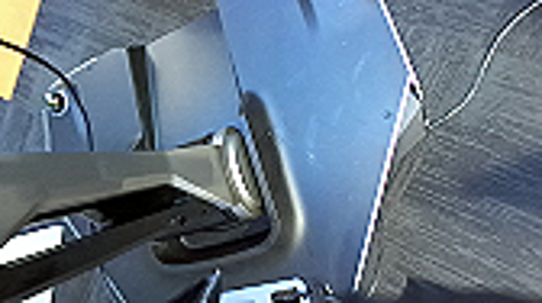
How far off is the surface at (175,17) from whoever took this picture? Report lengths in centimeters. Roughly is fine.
79cm.
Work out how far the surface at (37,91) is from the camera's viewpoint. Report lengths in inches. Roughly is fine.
37in.
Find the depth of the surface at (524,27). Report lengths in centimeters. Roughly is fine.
52cm.
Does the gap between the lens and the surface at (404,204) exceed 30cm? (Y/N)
Y.
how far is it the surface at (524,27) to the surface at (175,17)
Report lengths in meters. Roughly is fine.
0.80m.
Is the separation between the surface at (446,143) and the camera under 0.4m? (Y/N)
N.
